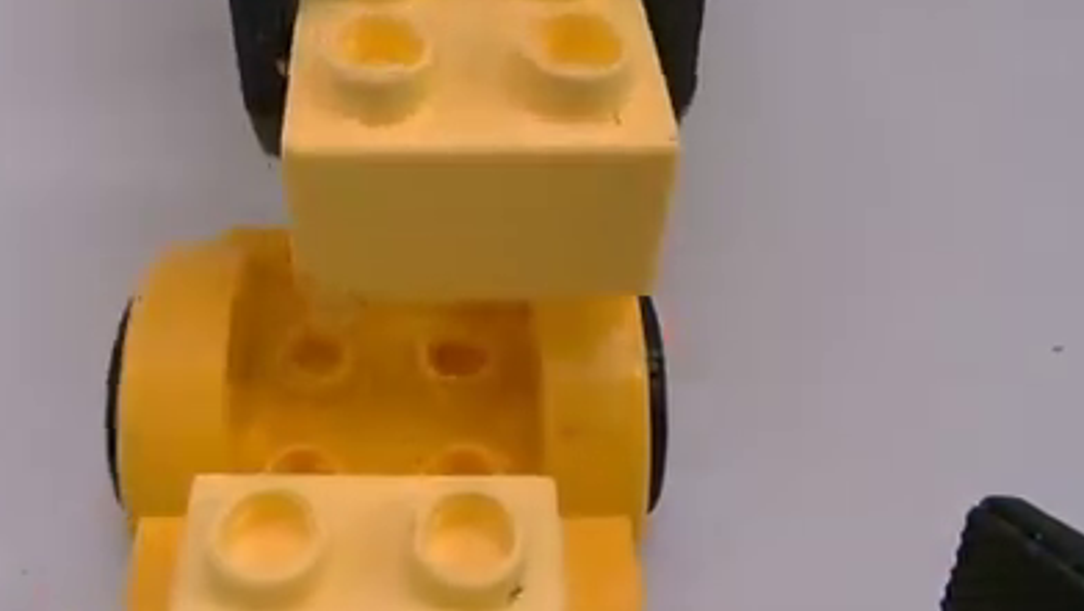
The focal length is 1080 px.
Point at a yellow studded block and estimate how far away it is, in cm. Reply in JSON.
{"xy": [479, 142], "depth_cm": 9.0}
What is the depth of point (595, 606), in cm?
10.2
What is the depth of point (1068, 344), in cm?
15.2
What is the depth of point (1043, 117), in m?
0.19
